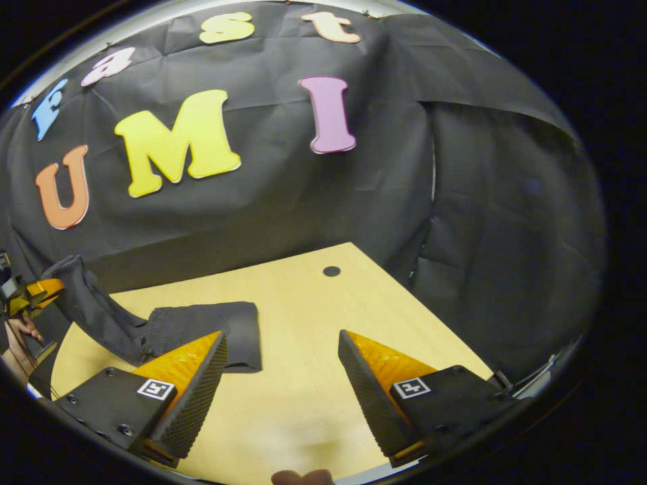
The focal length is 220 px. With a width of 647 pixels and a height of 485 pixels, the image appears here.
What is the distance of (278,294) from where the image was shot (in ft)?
1.840

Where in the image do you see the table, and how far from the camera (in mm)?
(308, 404), 271 mm

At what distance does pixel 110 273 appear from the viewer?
47.2cm

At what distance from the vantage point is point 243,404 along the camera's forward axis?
259 millimetres

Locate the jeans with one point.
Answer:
[207, 329]

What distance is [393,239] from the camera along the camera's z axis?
848 mm

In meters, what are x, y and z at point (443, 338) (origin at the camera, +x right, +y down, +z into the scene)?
(0.263, 0.217, 0.359)

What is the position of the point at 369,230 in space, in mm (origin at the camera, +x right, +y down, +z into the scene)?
(177, -53, 810)

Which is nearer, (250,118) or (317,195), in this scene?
(250,118)

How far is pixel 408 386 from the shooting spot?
6.8cm

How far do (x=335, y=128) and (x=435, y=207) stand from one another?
22.16 inches

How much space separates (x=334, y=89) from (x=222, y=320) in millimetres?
813

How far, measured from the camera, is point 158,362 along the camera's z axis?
0.074 m

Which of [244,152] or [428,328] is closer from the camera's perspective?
[428,328]

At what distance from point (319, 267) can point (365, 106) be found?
25.18 inches

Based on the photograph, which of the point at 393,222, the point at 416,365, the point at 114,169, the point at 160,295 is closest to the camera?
the point at 416,365

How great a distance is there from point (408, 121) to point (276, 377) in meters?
0.981

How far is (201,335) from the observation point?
36.2cm

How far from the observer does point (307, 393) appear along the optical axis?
0.293 m
